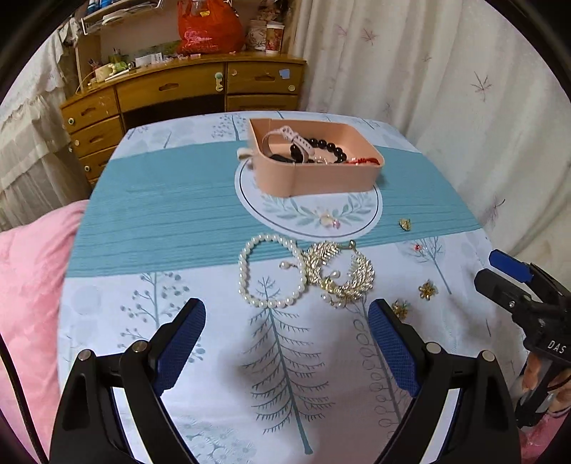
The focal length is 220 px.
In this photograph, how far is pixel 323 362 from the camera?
0.159m

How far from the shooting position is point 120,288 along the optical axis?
16.9cm

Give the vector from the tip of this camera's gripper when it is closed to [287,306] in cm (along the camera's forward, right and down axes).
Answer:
(5.5, 0.3, 2.1)

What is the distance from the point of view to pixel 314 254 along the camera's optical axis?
0.214m

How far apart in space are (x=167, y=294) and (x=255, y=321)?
8.5 cm

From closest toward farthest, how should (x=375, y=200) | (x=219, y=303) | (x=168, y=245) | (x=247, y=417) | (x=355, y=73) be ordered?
1. (x=247, y=417)
2. (x=219, y=303)
3. (x=168, y=245)
4. (x=375, y=200)
5. (x=355, y=73)

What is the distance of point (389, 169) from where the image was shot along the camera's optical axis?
13.54 inches

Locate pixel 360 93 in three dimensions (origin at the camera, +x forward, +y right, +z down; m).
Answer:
(0.578, 0.253, -0.494)

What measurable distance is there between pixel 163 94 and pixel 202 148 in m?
0.706

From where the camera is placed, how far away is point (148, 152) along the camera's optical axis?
29.9 centimetres

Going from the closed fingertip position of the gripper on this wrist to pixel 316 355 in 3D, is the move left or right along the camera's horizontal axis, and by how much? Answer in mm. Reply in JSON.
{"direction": "right", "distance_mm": 27}

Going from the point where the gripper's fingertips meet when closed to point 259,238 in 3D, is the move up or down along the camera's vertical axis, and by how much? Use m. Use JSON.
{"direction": "up", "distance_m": 0.038}

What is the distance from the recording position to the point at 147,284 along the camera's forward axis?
0.582 ft

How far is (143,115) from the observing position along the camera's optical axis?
0.724 m

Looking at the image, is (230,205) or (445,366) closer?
(445,366)

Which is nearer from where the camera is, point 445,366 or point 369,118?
point 445,366

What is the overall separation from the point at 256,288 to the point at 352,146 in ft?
0.940

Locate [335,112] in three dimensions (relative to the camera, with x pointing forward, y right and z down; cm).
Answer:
(66.6, 18.0, -45.8)

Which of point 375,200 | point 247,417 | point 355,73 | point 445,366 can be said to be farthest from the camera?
point 355,73

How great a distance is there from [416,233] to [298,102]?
0.916 metres

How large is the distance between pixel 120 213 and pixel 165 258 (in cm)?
10.6

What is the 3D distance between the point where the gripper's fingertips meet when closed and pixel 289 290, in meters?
0.065

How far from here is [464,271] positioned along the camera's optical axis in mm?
233

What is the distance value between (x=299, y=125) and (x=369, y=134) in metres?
0.211

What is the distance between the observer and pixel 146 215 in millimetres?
223

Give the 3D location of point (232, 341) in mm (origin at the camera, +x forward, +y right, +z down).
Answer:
(162, -42, 80)

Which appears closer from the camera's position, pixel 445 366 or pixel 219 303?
pixel 445 366
